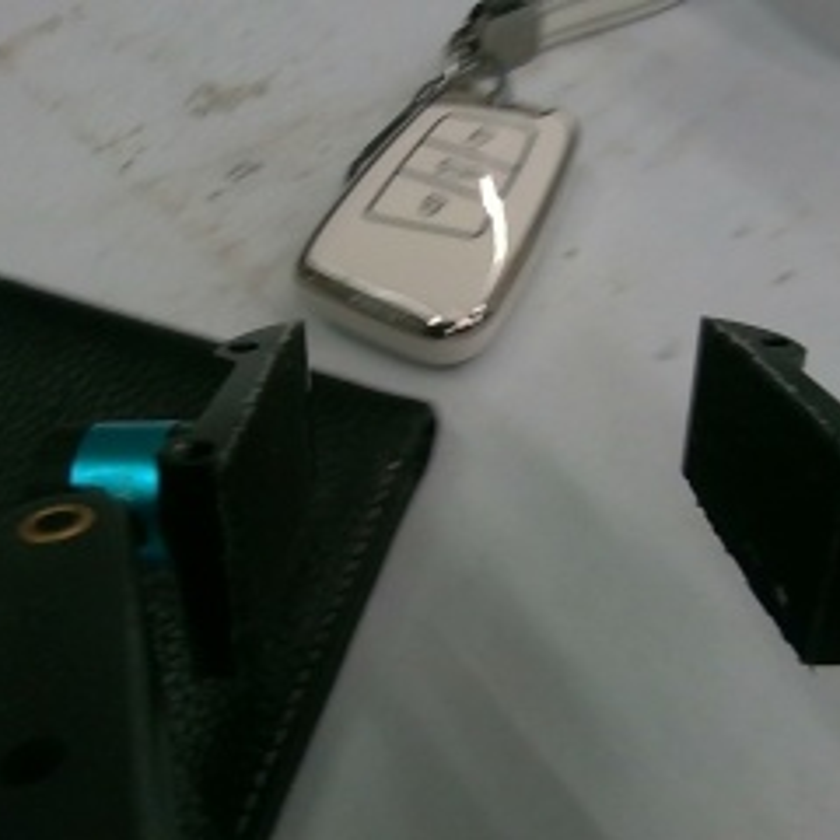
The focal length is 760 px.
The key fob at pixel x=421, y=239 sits 14 centimetres from the camera.
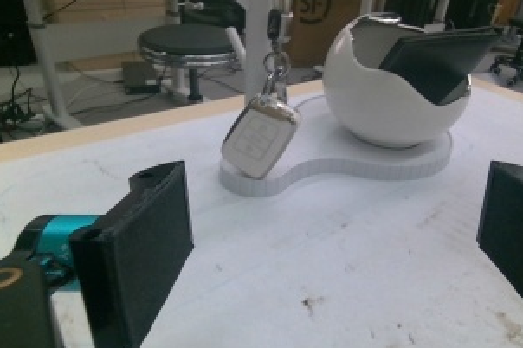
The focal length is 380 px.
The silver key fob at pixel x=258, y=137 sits 27 centimetres from the camera.
